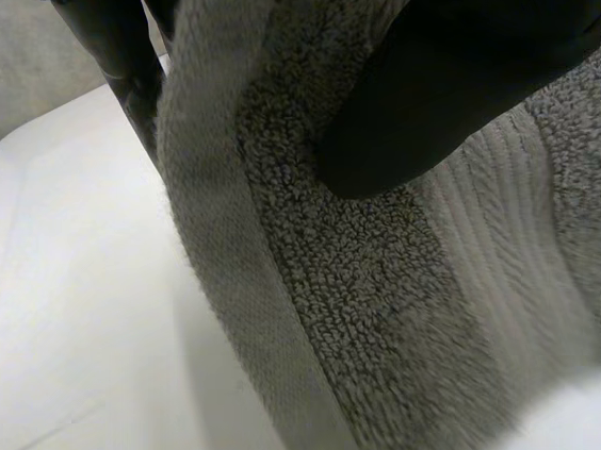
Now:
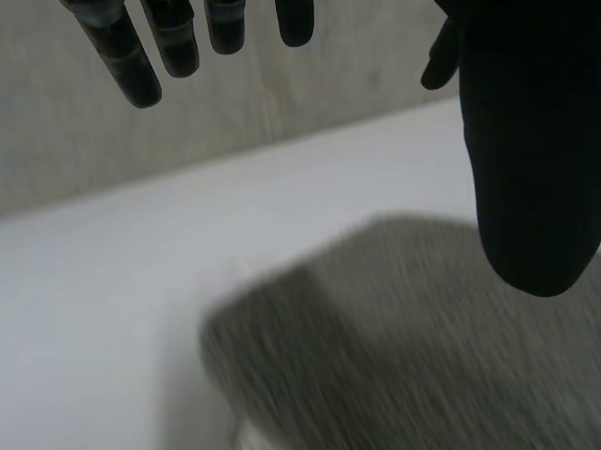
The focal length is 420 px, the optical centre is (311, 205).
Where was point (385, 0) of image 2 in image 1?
out of view
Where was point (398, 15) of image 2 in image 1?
out of view
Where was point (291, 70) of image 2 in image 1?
out of view
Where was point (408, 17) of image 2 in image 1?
out of view
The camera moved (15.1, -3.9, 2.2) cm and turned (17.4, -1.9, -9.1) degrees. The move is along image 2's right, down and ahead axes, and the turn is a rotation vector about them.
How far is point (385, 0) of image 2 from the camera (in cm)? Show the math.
In image 1: out of view, so can't triangulate
Depth ≈ 71.6 cm
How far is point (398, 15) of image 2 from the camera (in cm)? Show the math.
In image 1: out of view, so can't triangulate
Depth ≈ 73.2 cm
